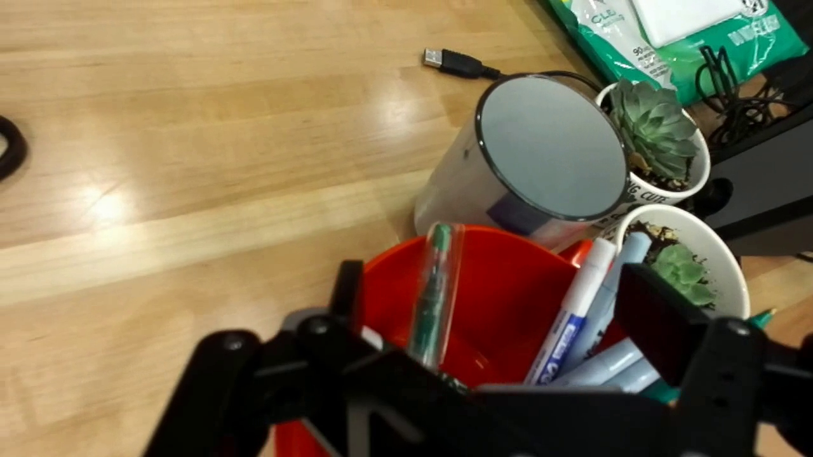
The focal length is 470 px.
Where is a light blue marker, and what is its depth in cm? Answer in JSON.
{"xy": [636, 245], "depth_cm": 18.3}
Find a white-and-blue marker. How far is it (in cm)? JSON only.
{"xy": [585, 284], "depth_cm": 18.8}
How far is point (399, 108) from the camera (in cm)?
30.2
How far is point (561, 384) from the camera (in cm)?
18.9
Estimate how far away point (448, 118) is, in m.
0.311
